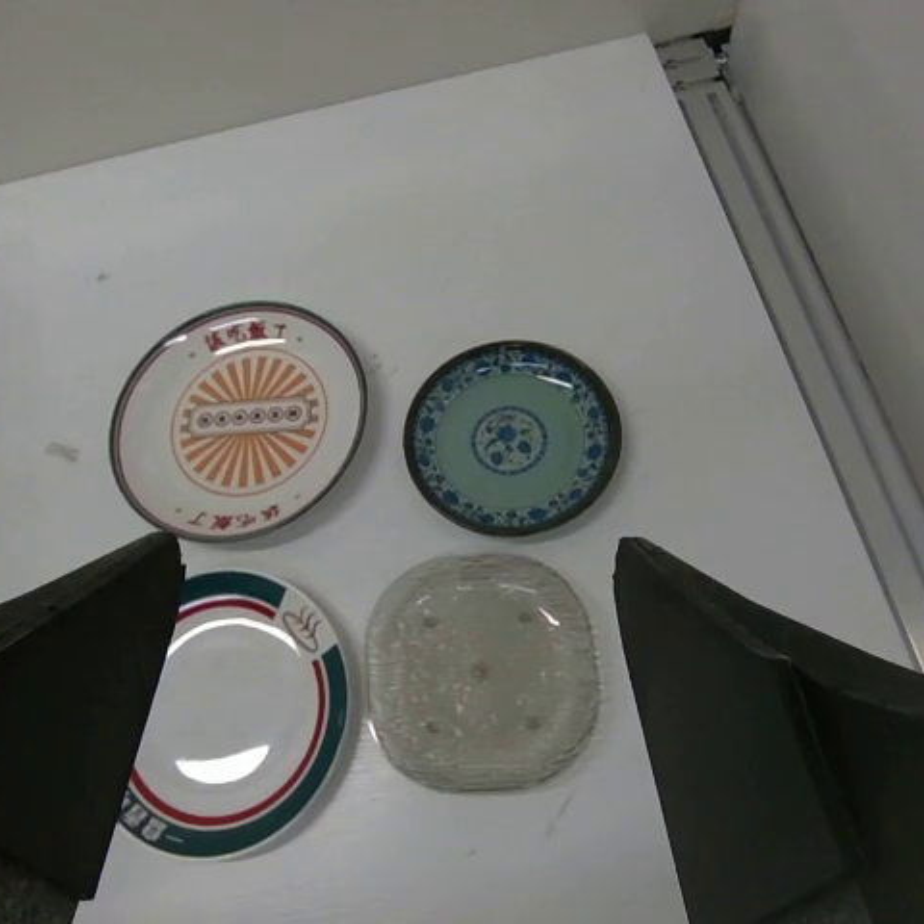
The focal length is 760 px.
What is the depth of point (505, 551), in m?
0.513
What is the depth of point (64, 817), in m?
0.103
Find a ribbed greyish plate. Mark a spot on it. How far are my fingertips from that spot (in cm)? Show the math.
Where the fingertips would meet: pixel (393, 553), depth ≈ 14.9 cm
Ribbed greyish plate: pixel (480, 643), depth ≈ 48.9 cm
Forward = object depth - fingertip depth = 48.9 - 14.9 = 34.0 cm
Right of the fingertips ≈ 4.3 cm
Down from the fingertips ≈ 10.2 cm
Distance = sqrt(forward^2 + right^2 + down^2) = sqrt(34.0^2 + 4.3^2 + 10.2^2) = 35.8 cm
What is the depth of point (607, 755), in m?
0.452
